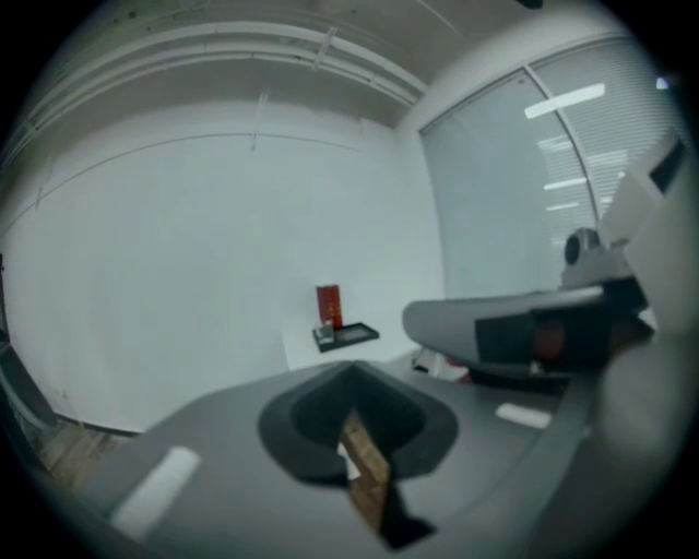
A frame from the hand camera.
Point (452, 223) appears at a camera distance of 108 centimeters.
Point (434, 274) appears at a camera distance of 128 centimeters.
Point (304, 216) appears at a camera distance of 100 centimeters.
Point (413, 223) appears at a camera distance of 141 centimeters.
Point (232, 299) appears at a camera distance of 81 centimeters.
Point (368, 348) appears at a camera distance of 67 centimeters.
